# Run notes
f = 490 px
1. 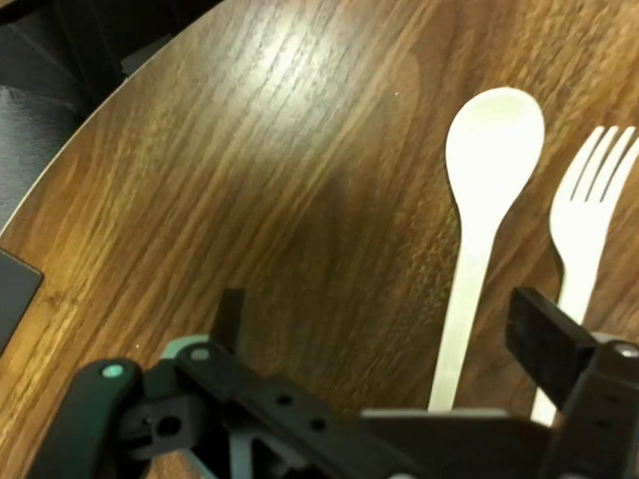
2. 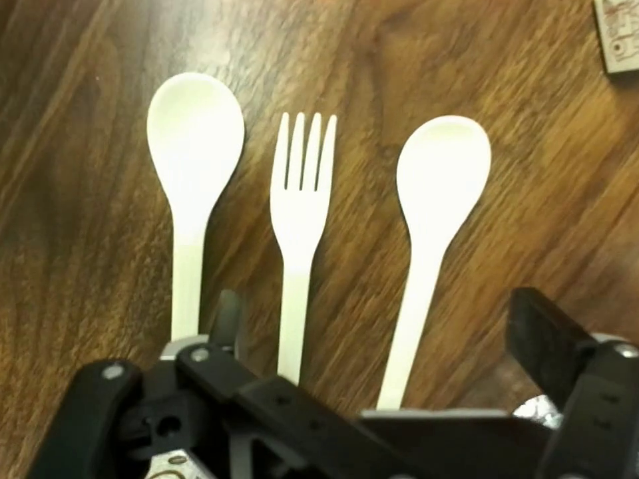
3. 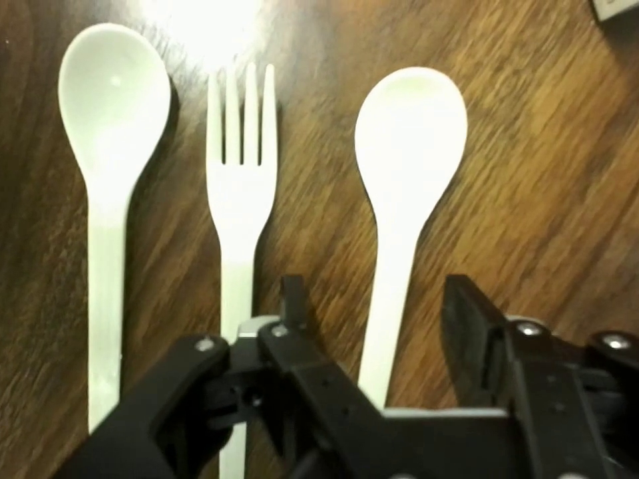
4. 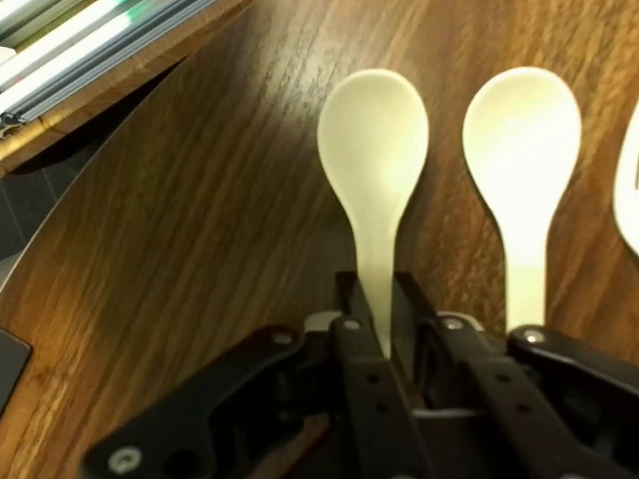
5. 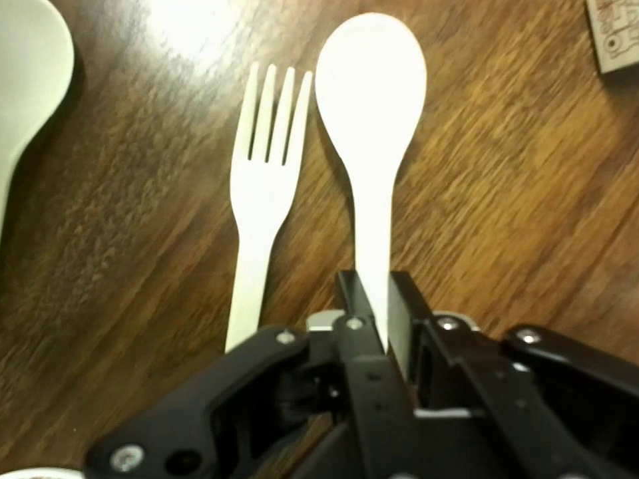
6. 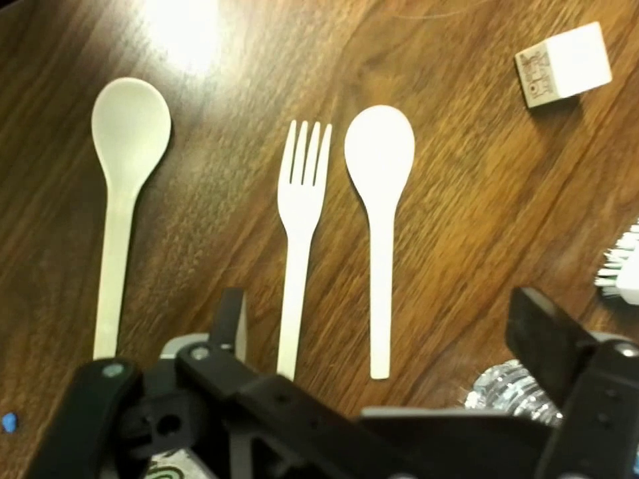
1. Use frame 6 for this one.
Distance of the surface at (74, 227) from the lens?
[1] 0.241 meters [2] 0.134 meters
1
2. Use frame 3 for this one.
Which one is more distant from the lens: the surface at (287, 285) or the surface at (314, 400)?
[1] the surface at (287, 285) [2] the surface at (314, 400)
1
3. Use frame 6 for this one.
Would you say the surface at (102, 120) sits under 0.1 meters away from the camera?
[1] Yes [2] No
2
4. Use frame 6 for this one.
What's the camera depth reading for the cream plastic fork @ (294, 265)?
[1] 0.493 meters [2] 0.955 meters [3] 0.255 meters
3
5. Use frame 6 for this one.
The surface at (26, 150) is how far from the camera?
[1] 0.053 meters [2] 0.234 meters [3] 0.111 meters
2
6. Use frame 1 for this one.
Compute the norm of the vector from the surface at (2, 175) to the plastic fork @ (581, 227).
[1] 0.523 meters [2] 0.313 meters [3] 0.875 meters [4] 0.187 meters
3
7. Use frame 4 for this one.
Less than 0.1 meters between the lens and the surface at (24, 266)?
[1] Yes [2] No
2
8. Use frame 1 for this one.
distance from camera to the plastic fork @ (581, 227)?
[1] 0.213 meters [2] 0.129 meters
1
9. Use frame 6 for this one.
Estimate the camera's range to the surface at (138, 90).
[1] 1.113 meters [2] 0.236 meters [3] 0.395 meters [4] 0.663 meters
2
